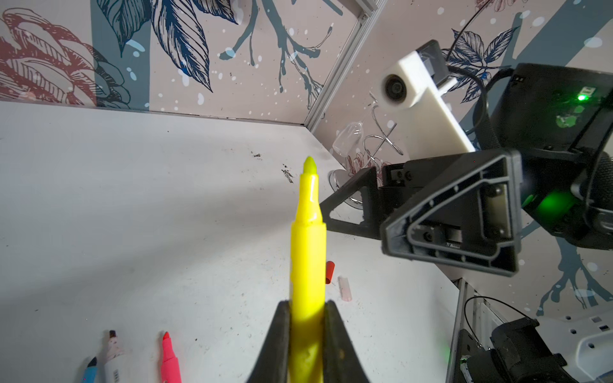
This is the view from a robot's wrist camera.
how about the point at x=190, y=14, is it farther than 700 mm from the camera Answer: Nope
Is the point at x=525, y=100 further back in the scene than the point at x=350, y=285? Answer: Nope
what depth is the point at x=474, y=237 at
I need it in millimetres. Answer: About 124 mm
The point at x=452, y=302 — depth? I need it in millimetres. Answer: About 544 mm
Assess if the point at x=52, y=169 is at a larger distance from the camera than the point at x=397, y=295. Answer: Nope
